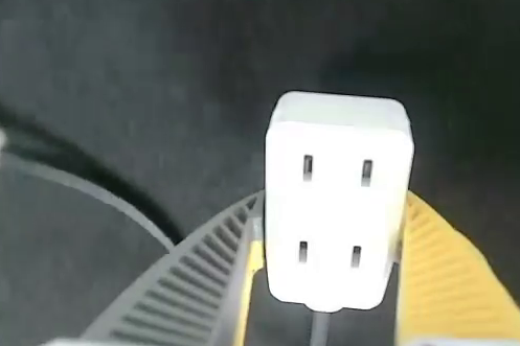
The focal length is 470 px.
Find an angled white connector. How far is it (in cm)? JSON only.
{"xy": [339, 150], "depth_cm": 9.9}
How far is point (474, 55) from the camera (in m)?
0.115
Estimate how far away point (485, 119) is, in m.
0.125
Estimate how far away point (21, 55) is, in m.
0.110
